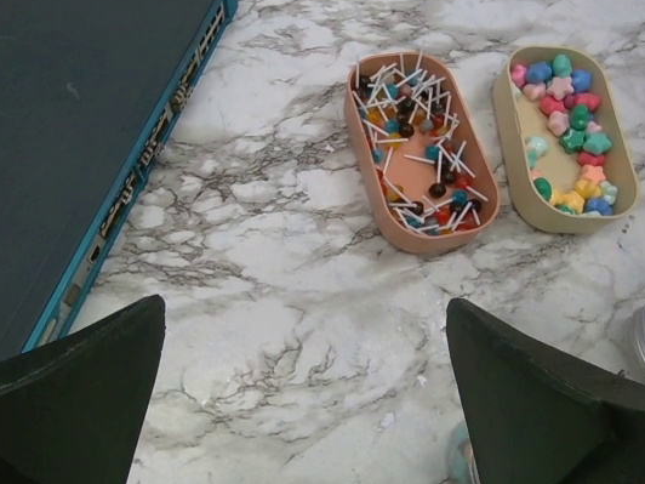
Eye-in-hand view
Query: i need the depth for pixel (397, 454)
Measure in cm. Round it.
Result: 35 cm
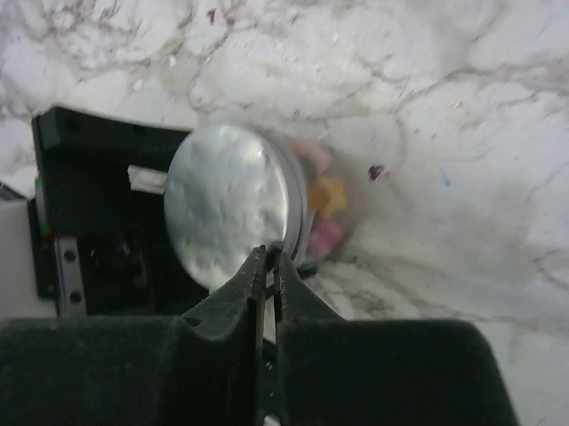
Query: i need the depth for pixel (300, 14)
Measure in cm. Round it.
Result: 20 cm
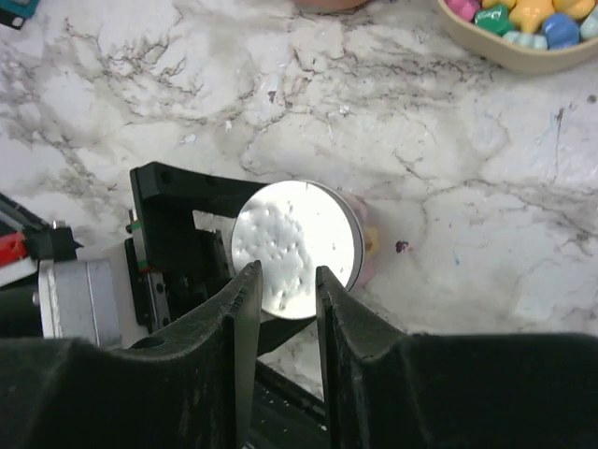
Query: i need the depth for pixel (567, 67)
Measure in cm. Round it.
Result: 21 cm
